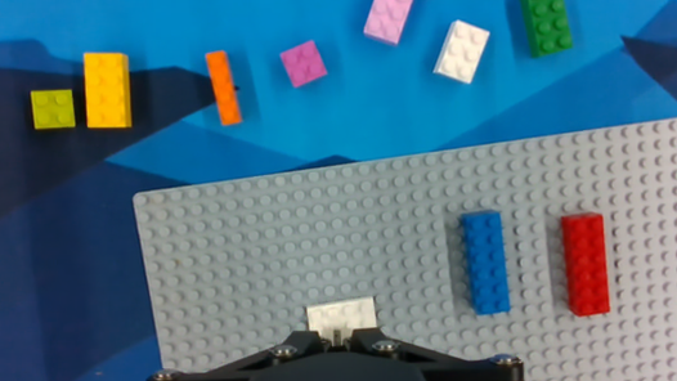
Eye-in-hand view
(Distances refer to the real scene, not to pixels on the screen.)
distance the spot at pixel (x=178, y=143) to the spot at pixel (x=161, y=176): 1.8 centimetres
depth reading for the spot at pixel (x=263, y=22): 26.6 centimetres
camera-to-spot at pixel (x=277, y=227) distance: 27.9 centimetres
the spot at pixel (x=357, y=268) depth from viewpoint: 28.3 centimetres
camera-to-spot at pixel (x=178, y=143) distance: 27.2 centimetres
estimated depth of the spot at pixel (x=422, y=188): 28.0 centimetres
